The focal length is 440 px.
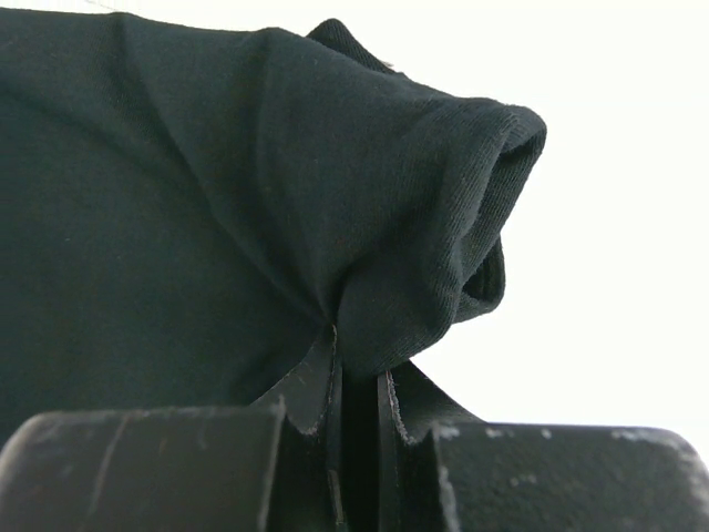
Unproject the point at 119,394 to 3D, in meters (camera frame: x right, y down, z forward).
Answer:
(-0.092, 0.046, 0.163)

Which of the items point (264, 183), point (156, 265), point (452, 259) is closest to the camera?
point (452, 259)

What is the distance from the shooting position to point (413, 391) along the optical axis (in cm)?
8.3

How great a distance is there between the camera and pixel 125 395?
162 mm

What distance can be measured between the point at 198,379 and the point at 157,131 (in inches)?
3.58

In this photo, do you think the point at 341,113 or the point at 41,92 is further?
the point at 41,92

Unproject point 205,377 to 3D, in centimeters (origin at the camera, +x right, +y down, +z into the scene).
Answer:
(-5.8, 3.8, 15.9)

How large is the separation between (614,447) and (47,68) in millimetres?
203

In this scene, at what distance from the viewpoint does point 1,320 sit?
0.538 feet

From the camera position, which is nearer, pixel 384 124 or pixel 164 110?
pixel 384 124

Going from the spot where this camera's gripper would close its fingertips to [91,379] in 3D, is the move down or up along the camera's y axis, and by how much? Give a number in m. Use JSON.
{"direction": "down", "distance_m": 0.023}

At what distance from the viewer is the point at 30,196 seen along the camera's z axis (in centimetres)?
16.6

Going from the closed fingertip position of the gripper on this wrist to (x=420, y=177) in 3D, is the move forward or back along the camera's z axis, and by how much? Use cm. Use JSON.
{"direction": "back", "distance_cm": 4.1}

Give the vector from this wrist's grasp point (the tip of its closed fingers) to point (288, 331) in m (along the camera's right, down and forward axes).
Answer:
(-0.026, 0.003, 0.009)

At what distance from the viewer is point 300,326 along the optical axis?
0.16 metres

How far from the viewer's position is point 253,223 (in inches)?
5.91

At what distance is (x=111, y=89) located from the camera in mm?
156

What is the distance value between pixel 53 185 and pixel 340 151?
12.0 centimetres

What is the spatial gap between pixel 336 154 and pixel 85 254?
0.374 ft

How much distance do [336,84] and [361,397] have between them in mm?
87

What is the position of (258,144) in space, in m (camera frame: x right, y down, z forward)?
(-0.033, -0.041, 0.139)

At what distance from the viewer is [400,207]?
11.1cm

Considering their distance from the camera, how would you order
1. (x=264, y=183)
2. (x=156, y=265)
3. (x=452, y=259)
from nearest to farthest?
1. (x=452, y=259)
2. (x=264, y=183)
3. (x=156, y=265)

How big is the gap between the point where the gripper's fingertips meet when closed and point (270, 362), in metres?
0.04

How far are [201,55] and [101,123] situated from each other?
48mm

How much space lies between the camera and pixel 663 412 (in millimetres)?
285
